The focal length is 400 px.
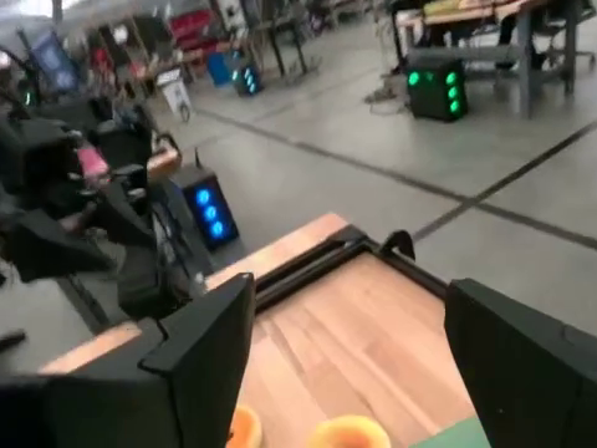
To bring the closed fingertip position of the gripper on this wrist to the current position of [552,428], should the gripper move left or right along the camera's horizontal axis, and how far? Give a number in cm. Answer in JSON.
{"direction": "right", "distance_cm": 2.7}

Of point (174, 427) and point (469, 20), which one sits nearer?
point (174, 427)

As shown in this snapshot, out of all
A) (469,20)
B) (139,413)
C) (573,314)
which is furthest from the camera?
(469,20)

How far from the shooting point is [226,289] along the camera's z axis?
0.094 meters

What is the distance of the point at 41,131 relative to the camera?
0.343 meters

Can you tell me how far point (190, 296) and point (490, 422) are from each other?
0.612 m

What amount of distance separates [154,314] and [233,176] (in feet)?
10.705

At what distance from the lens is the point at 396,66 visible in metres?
4.798

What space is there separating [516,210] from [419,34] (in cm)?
242.9

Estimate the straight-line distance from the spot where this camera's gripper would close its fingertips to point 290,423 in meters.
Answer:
0.467

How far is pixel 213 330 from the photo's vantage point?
2.92 inches

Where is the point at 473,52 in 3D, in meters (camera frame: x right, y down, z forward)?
(1.421, -1.389, 3.207)

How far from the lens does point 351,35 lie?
20.666 ft

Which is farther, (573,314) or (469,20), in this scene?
(469,20)

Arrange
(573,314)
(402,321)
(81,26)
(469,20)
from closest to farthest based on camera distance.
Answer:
(402,321) < (573,314) < (469,20) < (81,26)

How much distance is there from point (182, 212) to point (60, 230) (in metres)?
2.163

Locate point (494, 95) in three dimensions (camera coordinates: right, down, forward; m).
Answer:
(1.809, -1.187, 3.640)

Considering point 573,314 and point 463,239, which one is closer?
point 573,314

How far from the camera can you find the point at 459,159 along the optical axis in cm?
283.1

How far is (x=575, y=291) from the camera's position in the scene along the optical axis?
1610 mm

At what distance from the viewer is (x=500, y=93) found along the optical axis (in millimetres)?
3629

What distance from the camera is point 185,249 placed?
2373 millimetres

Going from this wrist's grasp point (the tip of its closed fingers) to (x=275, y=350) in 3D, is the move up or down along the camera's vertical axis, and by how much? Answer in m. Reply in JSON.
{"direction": "down", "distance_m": 0.178}

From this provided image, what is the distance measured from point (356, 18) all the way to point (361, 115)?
2922mm

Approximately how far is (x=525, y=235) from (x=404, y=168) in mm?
1146

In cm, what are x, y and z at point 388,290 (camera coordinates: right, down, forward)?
(15.0, 11.0, 66.5)

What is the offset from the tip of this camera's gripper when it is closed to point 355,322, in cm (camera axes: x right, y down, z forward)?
(7.4, 13.6, 51.8)
